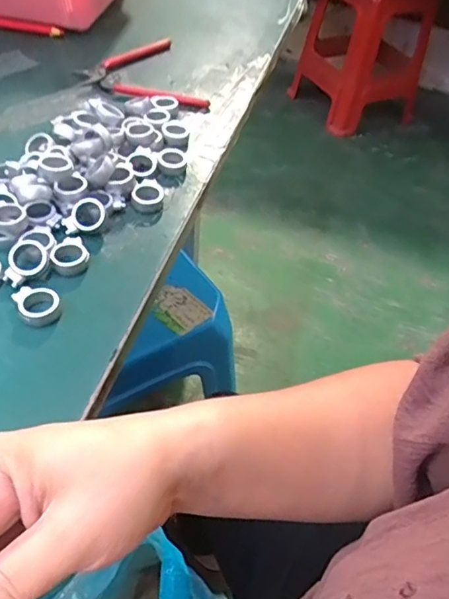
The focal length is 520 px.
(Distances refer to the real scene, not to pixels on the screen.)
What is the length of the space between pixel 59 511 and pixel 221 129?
0.412 metres

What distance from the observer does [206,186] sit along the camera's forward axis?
1.495 feet

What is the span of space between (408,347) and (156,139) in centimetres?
101.1

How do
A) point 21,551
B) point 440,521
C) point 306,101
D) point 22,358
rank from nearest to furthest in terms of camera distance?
point 21,551 → point 440,521 → point 22,358 → point 306,101

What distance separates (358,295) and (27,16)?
3.365 ft

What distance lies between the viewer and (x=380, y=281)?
145.1cm

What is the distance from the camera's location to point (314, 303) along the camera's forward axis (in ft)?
4.462

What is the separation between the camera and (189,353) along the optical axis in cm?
69.0

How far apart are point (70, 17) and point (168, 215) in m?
0.342

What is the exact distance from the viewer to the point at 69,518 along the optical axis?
7.02 inches

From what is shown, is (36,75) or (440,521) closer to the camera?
(440,521)

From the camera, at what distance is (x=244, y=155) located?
5.609 feet

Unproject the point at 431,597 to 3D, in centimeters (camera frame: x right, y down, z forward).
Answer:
(7.4, 10.7, 18.2)

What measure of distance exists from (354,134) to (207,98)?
4.761ft

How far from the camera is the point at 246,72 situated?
1.914 feet

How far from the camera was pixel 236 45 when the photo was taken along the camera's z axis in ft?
2.107

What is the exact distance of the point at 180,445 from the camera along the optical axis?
215mm

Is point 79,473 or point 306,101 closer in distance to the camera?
point 79,473

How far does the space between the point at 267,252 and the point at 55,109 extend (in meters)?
0.975

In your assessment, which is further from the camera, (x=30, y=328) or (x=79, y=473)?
(x=30, y=328)

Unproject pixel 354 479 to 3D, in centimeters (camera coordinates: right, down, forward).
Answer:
(7.1, 9.8, 28.0)

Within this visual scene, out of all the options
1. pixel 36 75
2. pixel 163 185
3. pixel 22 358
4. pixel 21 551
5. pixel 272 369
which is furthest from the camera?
pixel 272 369

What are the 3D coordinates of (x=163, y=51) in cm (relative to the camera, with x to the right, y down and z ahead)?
(-6.9, -28.0, 60.8)
